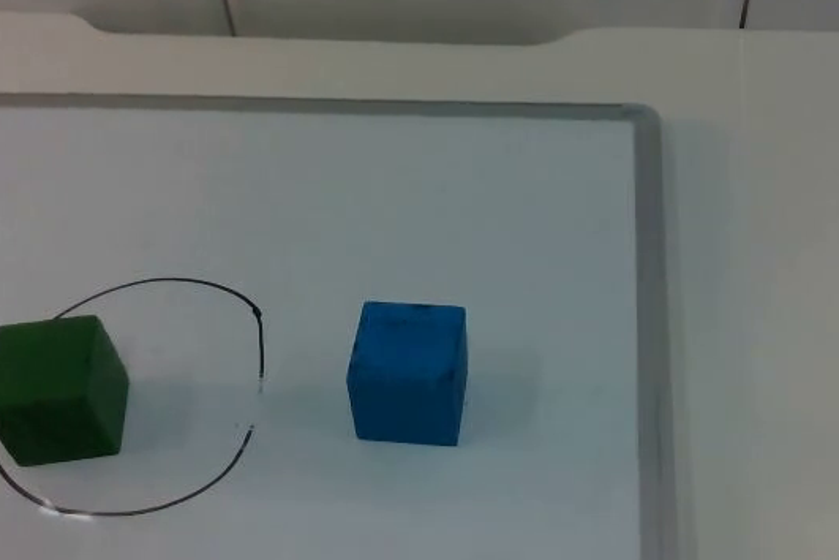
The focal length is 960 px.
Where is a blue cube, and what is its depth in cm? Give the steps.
Pixel: (411, 350)
Opposite edges: (402, 442), (412, 304)
Span in the image = √((412 - 402)² + (442 - 304)²) = 138 px
Real span ≈ 6.8 cm
Distance = focal length × real span / span in the image = 960 × 6.8 / 138 = 47.3 cm
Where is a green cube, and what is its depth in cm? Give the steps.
Pixel: (52, 397)
Opposite edges: (43, 322), (60, 460)
Span in the image = √((60 - 43)² + (460 - 322)²) = 139 px
Real span ≈ 6.7 cm
Distance = focal length × real span / span in the image = 960 × 6.7 / 139 = 46.3 cm
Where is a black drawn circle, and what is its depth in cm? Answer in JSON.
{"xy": [161, 279], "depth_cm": 55.7}
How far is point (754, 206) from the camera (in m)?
0.583
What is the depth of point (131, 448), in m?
0.479
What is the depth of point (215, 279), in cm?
55.5
